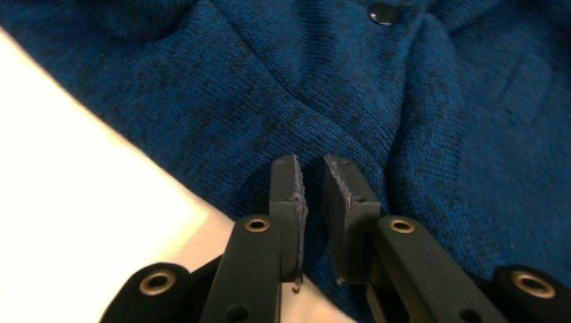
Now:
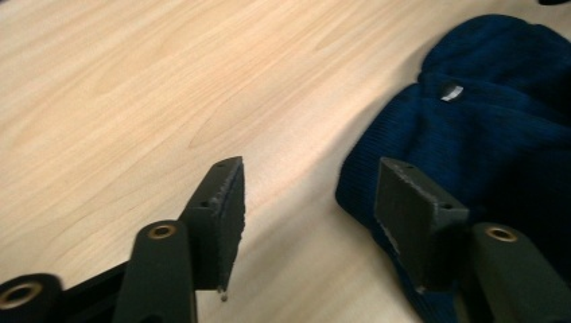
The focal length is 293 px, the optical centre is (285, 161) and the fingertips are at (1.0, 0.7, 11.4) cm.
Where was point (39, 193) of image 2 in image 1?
out of view
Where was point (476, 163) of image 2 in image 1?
out of view
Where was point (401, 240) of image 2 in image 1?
out of view
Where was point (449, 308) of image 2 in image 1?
[99, 20]
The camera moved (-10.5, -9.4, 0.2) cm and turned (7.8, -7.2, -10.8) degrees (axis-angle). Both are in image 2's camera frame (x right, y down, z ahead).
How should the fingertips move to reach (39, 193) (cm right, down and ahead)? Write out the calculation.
In image 1: out of view, so can't triangulate
Estimated depth ~ 15.5 cm
Right of the camera ~ -13.2 cm
Down from the camera ~ 1.7 cm
Offset = (right, down, depth) - fingertips = (-13.2, 1.7, 15.5) - (1.0, 0.7, 11.4) = (-14.2, 1.0, 4.1) cm
Would the fingertips close on that exact spot? no
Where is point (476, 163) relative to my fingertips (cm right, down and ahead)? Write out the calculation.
In image 1: out of view, so can't triangulate
Estimated depth ~ 14.6 cm
Right of the camera = (x - centre x) * depth / focal length = (476 - 285) * 14.6 / 293 = 9.5 cm
Down from the camera = (y - centre y) * depth / focal length = (163 - 161) * 14.6 / 293 = 0.1 cm
Offset = (right, down, depth) - fingertips = (9.5, 0.1, 14.6) - (1.0, 0.7, 11.4) = (8.5, -0.6, 3.2) cm
Would the fingertips close on that exact spot? no
